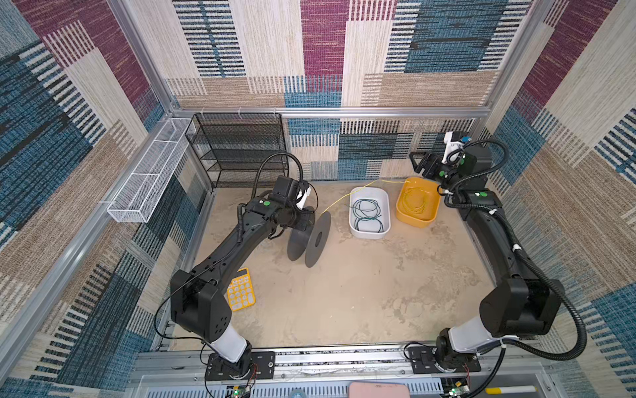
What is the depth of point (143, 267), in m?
0.797
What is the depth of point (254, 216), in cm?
55.7
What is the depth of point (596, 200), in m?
0.607
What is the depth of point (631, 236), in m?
0.542
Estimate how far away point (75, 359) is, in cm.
56.8
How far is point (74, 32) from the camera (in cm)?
58.9
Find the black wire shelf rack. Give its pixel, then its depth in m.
(235, 150), 1.123 m
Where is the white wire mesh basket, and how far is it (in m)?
(139, 198), 0.718 m
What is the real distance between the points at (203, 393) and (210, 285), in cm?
48.5
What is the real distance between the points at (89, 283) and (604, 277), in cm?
123.4
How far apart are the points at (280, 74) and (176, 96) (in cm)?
39.6
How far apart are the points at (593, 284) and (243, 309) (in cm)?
97.2
